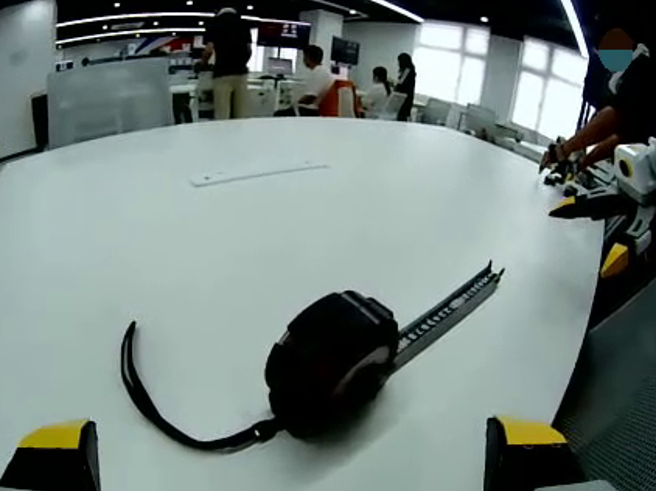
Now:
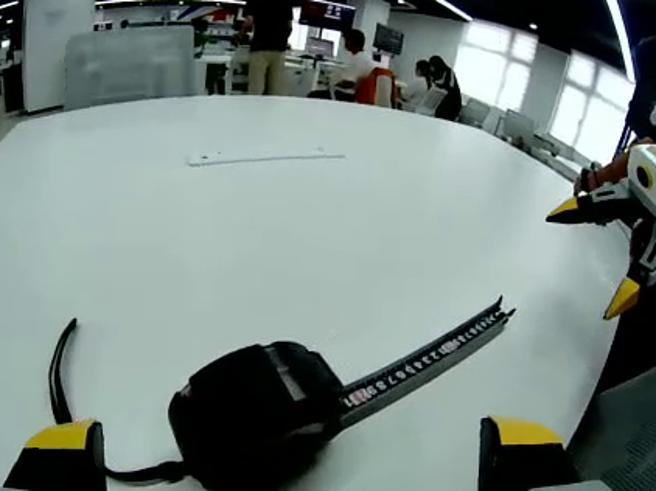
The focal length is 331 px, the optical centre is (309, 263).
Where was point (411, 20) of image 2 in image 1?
[364, 29]
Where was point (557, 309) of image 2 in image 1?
[540, 270]
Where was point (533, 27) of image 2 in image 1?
[485, 20]
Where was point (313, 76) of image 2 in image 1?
[275, 96]
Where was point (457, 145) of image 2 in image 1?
[428, 144]
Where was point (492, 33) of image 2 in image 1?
[444, 31]
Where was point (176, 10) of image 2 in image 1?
[133, 43]
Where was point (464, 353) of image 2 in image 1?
[469, 307]
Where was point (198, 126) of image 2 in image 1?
[190, 152]
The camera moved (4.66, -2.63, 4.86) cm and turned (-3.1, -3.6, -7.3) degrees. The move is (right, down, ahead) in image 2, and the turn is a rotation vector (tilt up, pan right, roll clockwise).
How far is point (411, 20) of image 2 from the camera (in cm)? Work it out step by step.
Match in image 1: (364, 29)
Lens distortion: too large to triangulate
Estimated depth ≈ 545.3 cm
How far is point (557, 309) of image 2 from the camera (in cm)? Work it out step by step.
Match in image 1: (540, 270)
Lens distortion: too large to triangulate
Estimated depth ≈ 33.8 cm
